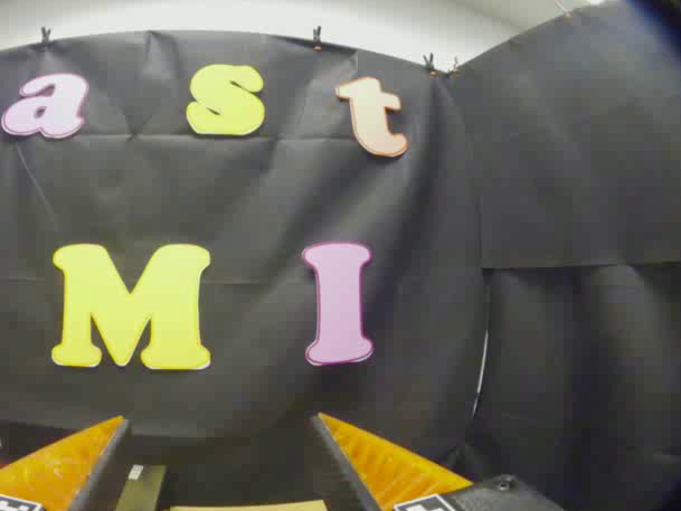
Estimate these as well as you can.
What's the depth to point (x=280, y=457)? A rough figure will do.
0.69 m
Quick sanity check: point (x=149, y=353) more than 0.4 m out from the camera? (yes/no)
Yes
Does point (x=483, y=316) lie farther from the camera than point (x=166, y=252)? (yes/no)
Yes
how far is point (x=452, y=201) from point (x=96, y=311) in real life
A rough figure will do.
0.93 m
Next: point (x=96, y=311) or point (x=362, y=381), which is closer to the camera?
Point (x=96, y=311)
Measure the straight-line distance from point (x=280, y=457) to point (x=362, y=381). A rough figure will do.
0.28 m
